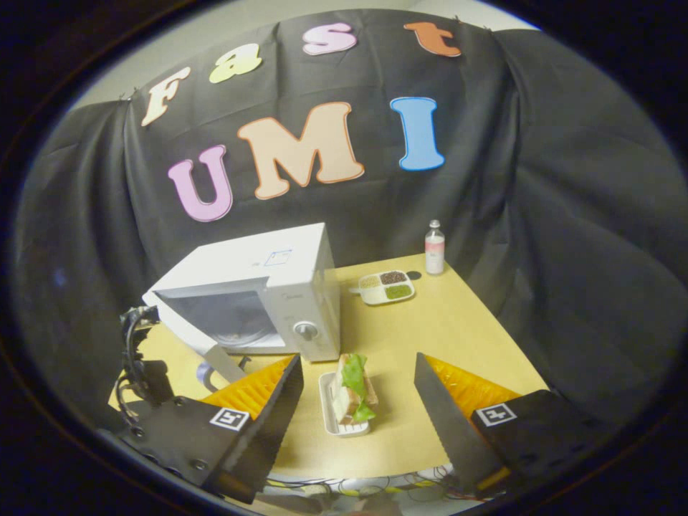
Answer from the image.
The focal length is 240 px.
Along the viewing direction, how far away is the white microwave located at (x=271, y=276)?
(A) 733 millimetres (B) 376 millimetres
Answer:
B
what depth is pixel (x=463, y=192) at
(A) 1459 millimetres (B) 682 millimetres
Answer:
B
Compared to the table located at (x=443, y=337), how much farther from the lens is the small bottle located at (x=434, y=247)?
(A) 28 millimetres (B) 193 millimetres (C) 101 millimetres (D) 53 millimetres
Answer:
B
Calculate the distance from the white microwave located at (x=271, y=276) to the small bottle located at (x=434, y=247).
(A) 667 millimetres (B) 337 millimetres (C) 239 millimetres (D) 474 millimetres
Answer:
D
